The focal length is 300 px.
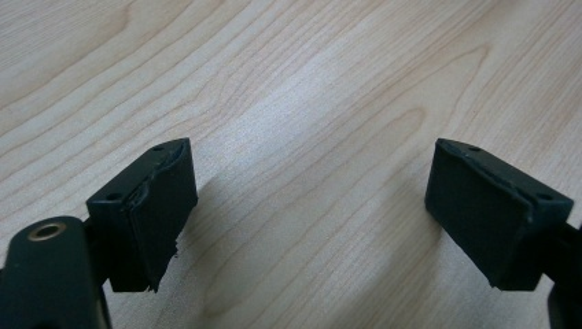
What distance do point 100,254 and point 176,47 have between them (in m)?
0.101

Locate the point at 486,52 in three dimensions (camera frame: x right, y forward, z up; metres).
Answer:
(0.087, 0.132, 0.050)

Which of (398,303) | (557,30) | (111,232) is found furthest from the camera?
(557,30)

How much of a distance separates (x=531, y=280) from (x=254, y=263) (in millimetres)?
73

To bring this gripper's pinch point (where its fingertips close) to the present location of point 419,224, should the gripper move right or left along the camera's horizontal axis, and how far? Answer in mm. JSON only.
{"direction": "right", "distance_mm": 34}

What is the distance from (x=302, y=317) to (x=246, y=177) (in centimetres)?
4.9

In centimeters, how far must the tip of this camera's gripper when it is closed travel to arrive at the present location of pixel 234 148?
3.2

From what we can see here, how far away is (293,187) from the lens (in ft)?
0.348

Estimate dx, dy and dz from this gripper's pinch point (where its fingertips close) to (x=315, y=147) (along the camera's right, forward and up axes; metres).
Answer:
(-0.001, 0.001, 0.008)

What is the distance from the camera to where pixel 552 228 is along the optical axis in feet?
0.205

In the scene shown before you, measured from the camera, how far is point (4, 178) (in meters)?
0.105

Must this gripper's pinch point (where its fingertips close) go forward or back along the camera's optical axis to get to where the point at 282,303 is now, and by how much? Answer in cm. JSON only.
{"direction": "back", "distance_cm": 2.0}

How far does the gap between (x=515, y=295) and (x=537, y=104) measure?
0.259 feet

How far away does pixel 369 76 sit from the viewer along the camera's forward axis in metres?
0.126

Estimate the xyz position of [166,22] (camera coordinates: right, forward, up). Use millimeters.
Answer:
(-58, 138, 66)

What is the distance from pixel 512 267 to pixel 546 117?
0.280 feet

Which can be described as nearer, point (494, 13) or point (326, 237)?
point (326, 237)

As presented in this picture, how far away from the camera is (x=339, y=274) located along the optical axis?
9.5 centimetres

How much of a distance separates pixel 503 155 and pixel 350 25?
0.085 m

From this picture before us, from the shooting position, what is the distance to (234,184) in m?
0.106

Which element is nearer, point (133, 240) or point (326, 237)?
point (133, 240)

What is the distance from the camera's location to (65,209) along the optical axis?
0.334 feet

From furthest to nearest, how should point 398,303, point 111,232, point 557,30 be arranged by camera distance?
point 557,30
point 398,303
point 111,232

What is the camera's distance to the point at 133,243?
0.061 meters

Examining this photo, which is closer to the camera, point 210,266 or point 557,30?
point 210,266

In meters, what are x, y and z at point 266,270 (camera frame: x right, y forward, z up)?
(-0.008, 0.095, -0.034)

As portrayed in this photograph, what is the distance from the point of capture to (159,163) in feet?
0.242
